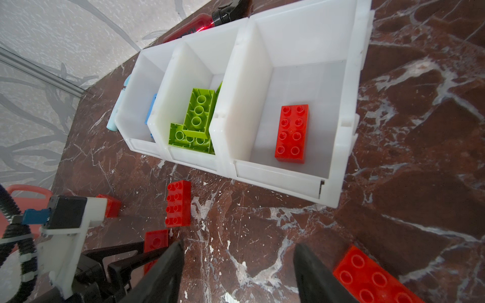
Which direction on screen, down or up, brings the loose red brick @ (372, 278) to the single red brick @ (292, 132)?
Up.
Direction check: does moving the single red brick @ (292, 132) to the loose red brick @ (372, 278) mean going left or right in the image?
Right.
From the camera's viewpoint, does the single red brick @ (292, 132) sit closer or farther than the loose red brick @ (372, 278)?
Farther.
